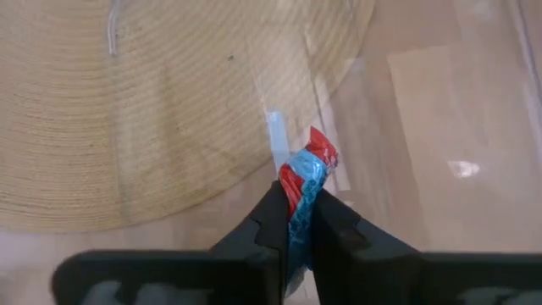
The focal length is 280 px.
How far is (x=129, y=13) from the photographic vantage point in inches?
6.54

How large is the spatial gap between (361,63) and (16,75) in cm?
20.8

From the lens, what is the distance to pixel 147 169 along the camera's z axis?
0.16m

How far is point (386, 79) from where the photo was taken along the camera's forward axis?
160 mm

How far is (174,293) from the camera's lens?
0.115 ft

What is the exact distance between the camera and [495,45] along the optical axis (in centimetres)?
16.2

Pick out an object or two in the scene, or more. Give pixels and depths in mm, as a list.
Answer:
- granola bar (305, 181): 88 mm

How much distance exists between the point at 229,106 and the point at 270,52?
4.1 cm

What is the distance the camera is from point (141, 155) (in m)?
0.16

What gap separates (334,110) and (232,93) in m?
0.06

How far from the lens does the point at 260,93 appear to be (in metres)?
0.16

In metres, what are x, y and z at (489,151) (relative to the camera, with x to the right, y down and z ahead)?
(0.126, 0.000, 0.155)

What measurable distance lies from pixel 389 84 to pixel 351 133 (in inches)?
1.47

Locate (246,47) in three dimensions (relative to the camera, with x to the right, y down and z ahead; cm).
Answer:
(-1.4, -6.2, 16.3)

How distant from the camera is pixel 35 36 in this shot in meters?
0.17
